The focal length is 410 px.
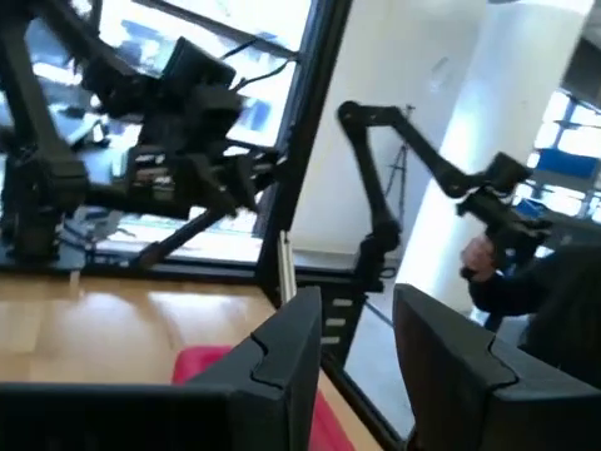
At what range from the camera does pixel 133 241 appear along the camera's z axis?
72.4 centimetres

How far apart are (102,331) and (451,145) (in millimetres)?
3354

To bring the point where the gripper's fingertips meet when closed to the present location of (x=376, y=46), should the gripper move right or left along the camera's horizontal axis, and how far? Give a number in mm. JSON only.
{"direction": "right", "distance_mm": 572}

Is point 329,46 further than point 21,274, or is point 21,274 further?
point 329,46

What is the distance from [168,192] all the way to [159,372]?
8.01 inches

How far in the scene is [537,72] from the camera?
2.952m

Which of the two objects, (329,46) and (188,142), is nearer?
(188,142)

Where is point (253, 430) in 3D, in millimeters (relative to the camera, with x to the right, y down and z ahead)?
(-5, 23, 45)

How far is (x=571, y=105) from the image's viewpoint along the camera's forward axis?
3916 mm

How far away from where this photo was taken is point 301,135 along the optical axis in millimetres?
681

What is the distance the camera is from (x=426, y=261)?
11.475 feet

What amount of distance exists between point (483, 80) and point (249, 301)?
3.155m

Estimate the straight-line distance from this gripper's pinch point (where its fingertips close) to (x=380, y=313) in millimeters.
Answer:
3184

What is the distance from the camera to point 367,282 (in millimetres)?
868

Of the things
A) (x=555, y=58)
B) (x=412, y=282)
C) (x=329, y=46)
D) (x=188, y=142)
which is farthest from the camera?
(x=412, y=282)

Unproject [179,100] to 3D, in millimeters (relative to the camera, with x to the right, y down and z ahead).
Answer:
(-141, -145, 477)

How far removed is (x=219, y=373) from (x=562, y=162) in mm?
4030

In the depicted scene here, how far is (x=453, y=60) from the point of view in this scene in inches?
130.21

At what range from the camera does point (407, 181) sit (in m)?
3.771

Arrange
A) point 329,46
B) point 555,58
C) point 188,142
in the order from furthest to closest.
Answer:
point 555,58, point 329,46, point 188,142

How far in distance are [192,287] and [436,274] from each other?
307.2 cm

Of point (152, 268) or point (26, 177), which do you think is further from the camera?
point (152, 268)

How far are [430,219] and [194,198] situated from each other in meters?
3.299

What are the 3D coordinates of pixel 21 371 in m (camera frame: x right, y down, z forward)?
(-0.276, 0.145, 0.402)

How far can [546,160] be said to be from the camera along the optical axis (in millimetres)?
3461

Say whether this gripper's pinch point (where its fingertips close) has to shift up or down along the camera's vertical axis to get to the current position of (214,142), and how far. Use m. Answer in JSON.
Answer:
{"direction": "up", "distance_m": 0.114}

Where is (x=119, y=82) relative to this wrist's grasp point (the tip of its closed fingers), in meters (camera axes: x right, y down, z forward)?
(-0.229, -0.192, 0.380)
